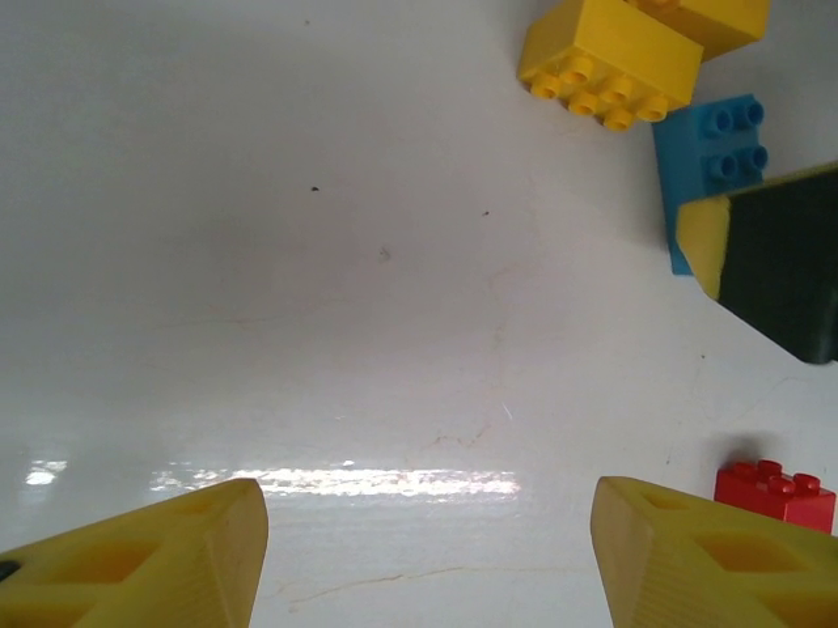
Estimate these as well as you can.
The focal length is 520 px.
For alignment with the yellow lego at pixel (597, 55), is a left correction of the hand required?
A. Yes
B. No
B. No
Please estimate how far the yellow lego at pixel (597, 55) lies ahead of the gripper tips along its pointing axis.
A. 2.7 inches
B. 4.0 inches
B. 4.0 inches
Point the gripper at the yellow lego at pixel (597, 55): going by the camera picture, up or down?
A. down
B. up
B. up
